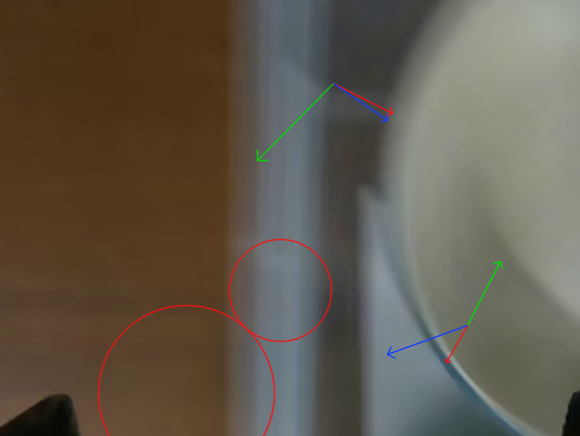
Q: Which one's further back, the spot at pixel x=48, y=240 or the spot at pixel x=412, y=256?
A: the spot at pixel x=48, y=240
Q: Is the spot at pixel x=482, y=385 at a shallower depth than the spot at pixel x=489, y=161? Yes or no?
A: yes
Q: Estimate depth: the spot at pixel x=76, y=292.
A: roughly 30.1 centimetres
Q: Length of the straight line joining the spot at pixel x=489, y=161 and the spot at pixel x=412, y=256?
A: roughly 6.9 centimetres
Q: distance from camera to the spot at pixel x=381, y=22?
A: roughly 29.9 centimetres
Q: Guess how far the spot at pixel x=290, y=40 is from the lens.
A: roughly 30.1 centimetres
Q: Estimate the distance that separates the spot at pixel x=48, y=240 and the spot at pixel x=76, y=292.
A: roughly 2.7 centimetres
